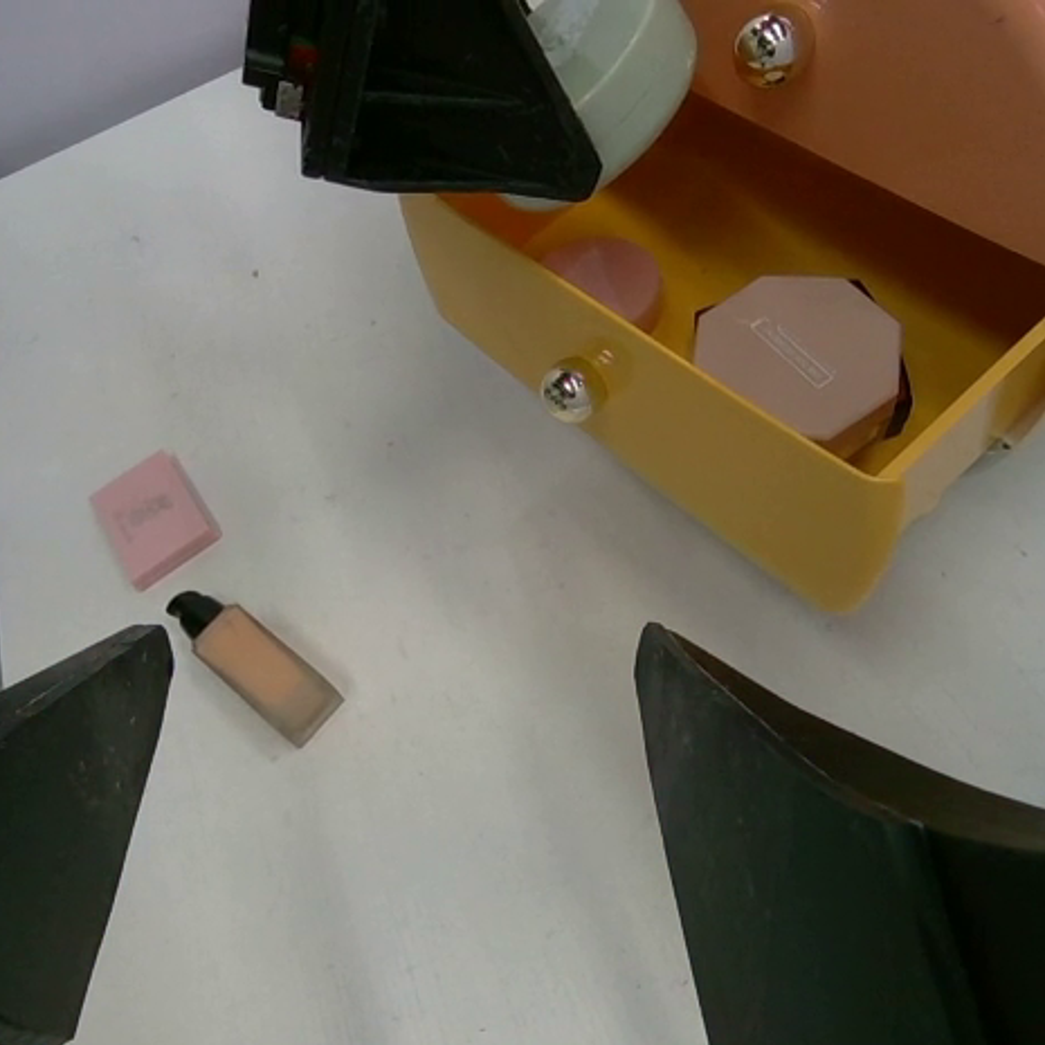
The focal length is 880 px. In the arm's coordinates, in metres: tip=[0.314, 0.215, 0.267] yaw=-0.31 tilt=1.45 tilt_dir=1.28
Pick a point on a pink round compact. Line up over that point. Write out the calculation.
Pink round compact: at (614, 270)
Spot straight below the gripper: (550, 915)
Gap right in the image ≈ 0.053 m
Gap up in the image ≈ 0.223 m
Image right, in the arm's axes = (cos(yaw), sin(yaw)) = (cos(-0.31), sin(-0.31)) = (0.952, -0.305)
Image up, in the arm's axes = (-sin(yaw), cos(yaw)) = (0.305, 0.952)
Move = gap right × image right + gap up × image up = 0.053 × (0.952, -0.305) + 0.223 × (0.305, 0.952) = (0.118, 0.196) m
Target = tip + move = (0.314, 0.215) + (0.118, 0.196) = (0.432, 0.411) m
Distance to move = √(0.118² + 0.196²) = 0.229 m
Lined up before the move (within 0.02 m)? 0.229 ≥ 0.02, so no
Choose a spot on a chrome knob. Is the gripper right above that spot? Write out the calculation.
Chrome knob: at (569, 392)
Spot straight below the gripper: (550, 915)
Gap right in the image ≈ 0.030 m
Gap up in the image ≈ 0.144 m
Image right, in the arm's axes = (cos(yaw), sin(yaw)) = (cos(-0.31), sin(-0.31)) = (0.952, -0.305)
Image up, in the arm's axes = (-sin(yaw), cos(yaw)) = (0.305, 0.952)
Move = gap right × image right + gap up × image up = 0.030 × (0.952, -0.305) + 0.144 × (0.305, 0.952) = (0.072, 0.128) m
Target = tip + move = (0.314, 0.215) + (0.072, 0.128) = (0.386, 0.343) m
Distance to move = √(0.072² + 0.128²) = 0.147 m
Lined up (within 0.02 m)? 0.147 ≥ 0.02, so no
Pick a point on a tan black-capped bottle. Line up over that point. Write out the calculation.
Tan black-capped bottle: at (255, 664)
Spot straight below the gripper: (550, 915)
Gap right in the image ≈ -0.126 m
Gap up in the image ≈ 0.109 m
Image right, in the arm's axes = (cos(yaw), sin(yaw)) = (cos(-0.31), sin(-0.31)) = (0.952, -0.305)
Image up, in the arm's axes = (-sin(yaw), cos(yaw)) = (0.305, 0.952)
Move = gap right × image right + gap up × image up = -0.126 × (0.952, -0.305) + 0.109 × (0.305, 0.952) = (-0.087, 0.142) m
Target = tip + move = (0.314, 0.215) + (-0.087, 0.142) = (0.227, 0.357) m
Distance to move = √((-0.087)² + 0.142²) = 0.167 m
Lined up before the move (within 0.02 m)? 0.167 ≥ 0.02, so no
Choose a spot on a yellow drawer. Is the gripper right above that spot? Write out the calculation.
Yellow drawer: at (731, 203)
Spot straight below the gripper: (550, 915)
Gap right in the image ≈ 0.107 m
Gap up in the image ≈ 0.263 m
Image right, in the arm's axes = (cos(yaw), sin(yaw)) = (cos(-0.31), sin(-0.31)) = (0.952, -0.305)
Image up, in the arm's axes = (-sin(yaw), cos(yaw)) = (0.305, 0.952)
Move = gap right × image right + gap up × image up = 0.107 × (0.952, -0.305) + 0.263 × (0.305, 0.952) = (0.182, 0.218) m
Target = tip + move = (0.314, 0.215) + (0.182, 0.218) = (0.496, 0.433) m
Distance to move = √(0.182² + 0.218²) = 0.284 m
Lined up (within 0.02 m)? 0.284 ≥ 0.02, so no
